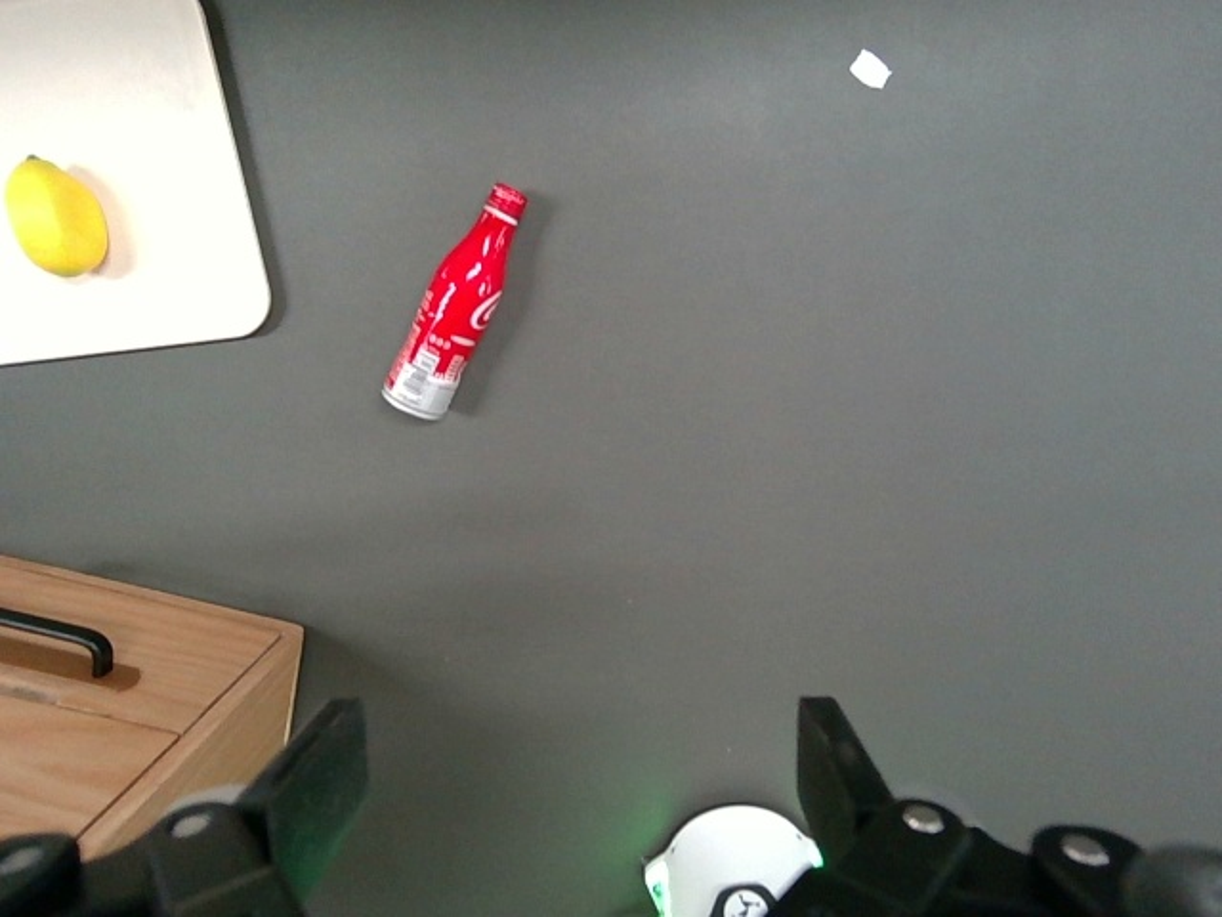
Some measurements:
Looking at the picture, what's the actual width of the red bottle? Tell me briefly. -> I'd put it at 4.9 centimetres.
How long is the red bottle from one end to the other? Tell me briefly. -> Approximately 18.8 centimetres.
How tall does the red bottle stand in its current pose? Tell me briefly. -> It's 4.9 centimetres tall.
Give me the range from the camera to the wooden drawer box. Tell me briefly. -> It's roughly 53.1 centimetres from the lens.
